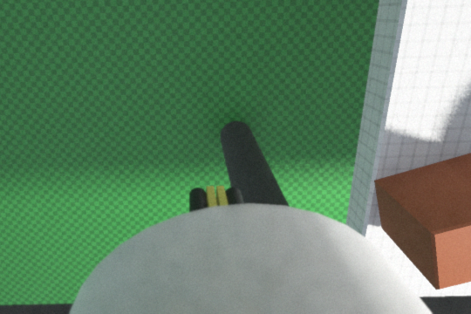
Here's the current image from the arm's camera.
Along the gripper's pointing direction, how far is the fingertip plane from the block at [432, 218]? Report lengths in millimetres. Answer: 58 mm
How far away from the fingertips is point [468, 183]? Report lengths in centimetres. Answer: 17.6 cm
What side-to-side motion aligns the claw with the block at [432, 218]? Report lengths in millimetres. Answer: Right by 122 mm
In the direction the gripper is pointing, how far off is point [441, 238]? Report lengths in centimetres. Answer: 4.7 cm
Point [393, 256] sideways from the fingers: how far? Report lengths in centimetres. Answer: Right by 14.4 cm
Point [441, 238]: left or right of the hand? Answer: Right
